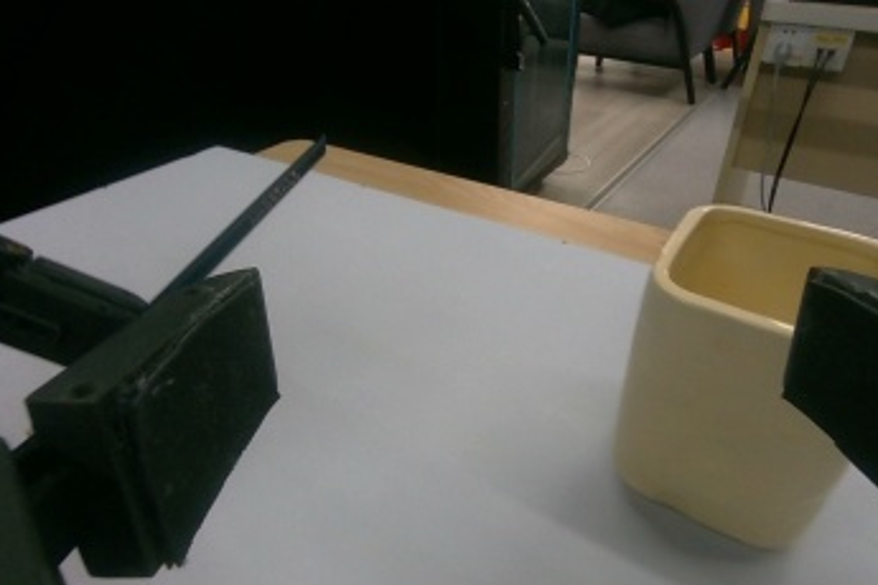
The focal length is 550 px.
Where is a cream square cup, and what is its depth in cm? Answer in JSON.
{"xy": [721, 451], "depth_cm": 20.0}
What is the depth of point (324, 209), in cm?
47.5
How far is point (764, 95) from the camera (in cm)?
131.9
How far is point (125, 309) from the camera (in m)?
0.190
